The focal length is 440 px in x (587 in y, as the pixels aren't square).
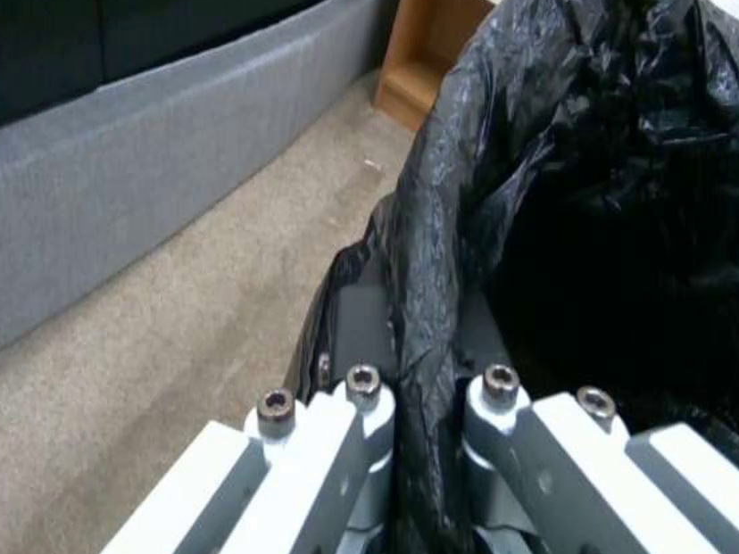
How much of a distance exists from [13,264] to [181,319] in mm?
183

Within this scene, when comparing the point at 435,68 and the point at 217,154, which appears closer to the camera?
the point at 217,154

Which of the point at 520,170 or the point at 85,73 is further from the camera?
the point at 85,73

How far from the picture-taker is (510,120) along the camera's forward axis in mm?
148

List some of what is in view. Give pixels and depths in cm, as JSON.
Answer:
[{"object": "black bag", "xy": [651, 181], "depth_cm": 18.3}]

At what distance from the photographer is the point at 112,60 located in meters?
0.46

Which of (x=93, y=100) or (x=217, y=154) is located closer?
(x=93, y=100)

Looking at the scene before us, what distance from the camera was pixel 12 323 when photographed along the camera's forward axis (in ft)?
1.49

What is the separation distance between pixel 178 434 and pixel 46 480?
12.1 centimetres

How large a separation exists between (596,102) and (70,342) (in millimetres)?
553

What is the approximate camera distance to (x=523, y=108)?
0.490ft

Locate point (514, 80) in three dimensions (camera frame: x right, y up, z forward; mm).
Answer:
(49, 49, 146)

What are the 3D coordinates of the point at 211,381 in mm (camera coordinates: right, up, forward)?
(-191, -95, 529)

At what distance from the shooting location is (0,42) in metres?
0.35

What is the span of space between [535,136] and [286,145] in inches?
28.73

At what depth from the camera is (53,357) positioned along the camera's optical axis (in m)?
0.48

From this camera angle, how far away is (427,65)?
117.0 centimetres

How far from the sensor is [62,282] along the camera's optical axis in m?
0.48
